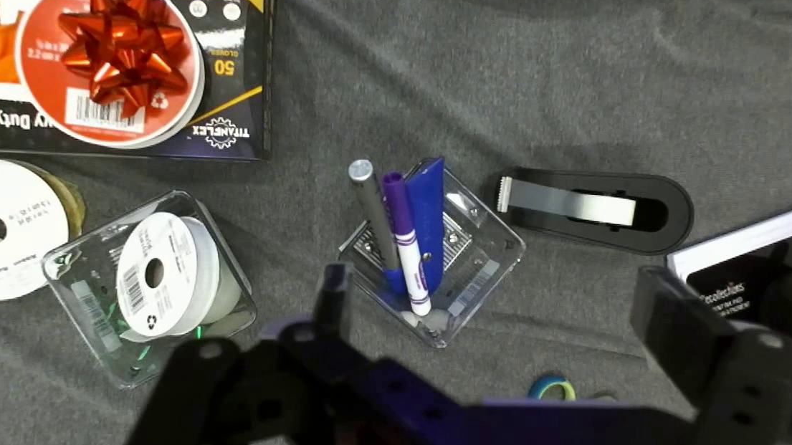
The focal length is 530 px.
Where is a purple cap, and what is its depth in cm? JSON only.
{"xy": [394, 184], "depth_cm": 32.8}
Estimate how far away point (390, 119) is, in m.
0.429
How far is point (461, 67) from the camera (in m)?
0.435
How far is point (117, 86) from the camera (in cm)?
29.5
